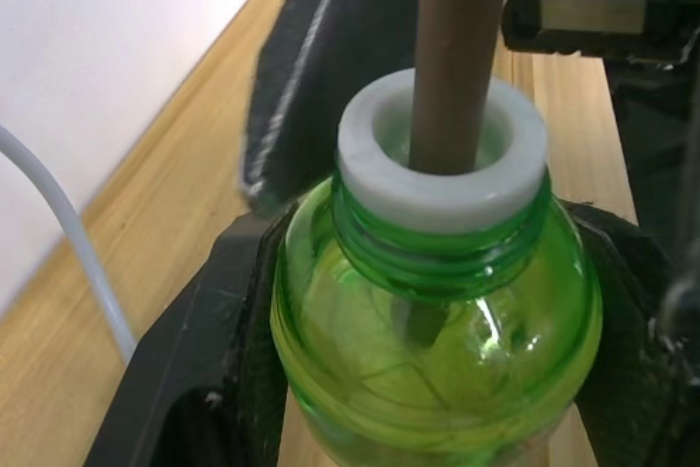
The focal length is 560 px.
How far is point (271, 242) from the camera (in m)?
0.073
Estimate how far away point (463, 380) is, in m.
0.064
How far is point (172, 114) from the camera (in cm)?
35.3
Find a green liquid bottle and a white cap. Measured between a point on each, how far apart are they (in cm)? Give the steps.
Green liquid bottle: pixel (437, 310), depth ≈ 6.3 cm
White cap: pixel (428, 204), depth ≈ 5.5 cm
Gap in the image plane ≈ 1.3 cm
Depth gap = 6.3 - 5.5 = 0.8 cm
Total distance = sqrt(gap in the image plane^2 + depth gap^2) = sqrt(1.3^2 + 0.8^2) = 1.5 cm
